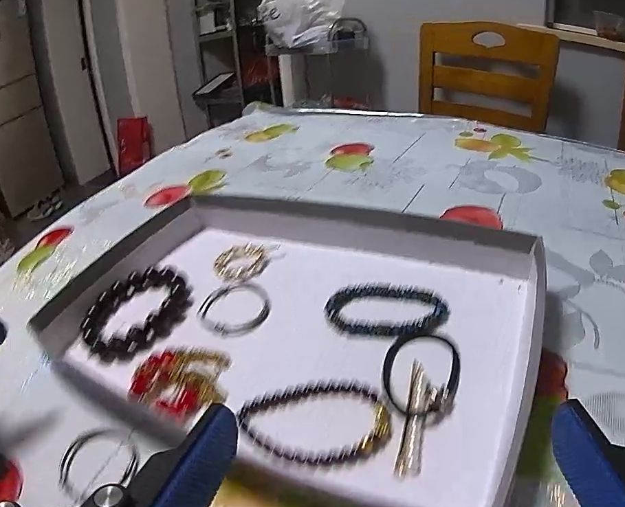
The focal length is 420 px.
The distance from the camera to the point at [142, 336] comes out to 254 mm.
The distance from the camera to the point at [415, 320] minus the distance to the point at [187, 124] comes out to -2351 mm.
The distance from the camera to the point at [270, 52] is 1317 mm.
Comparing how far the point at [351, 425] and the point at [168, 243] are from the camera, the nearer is the point at [351, 425].
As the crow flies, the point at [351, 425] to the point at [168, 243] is 237 mm.
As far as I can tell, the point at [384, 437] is 179 mm from the camera.
